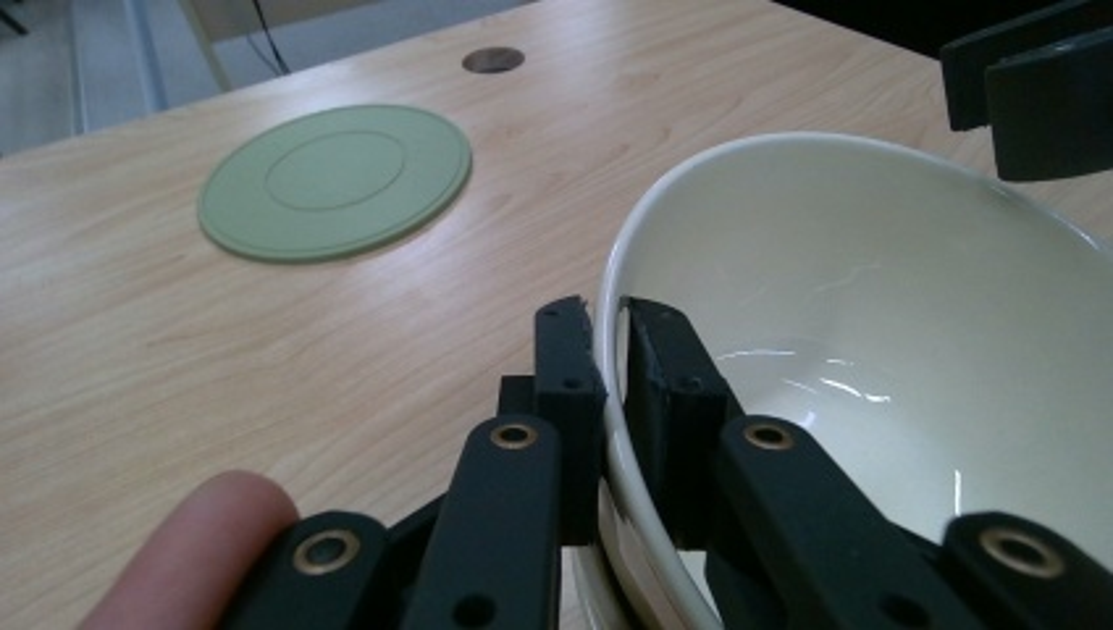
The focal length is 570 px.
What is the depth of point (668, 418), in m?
0.077
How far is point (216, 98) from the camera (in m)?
0.424
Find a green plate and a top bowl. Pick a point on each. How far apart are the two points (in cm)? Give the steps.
Green plate: pixel (353, 171), depth ~ 33.8 cm
Top bowl: pixel (893, 295), depth ~ 18.0 cm
Difference in the image plane ~ 24.1 cm
Depth difference = 33.8 - 18.0 = 15.8 cm
Total distance = sqrt(difference in the image plane**2 + depth difference**2) = sqrt(24.1**2 + 15.8**2) = 28.8 cm
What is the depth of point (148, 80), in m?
1.345
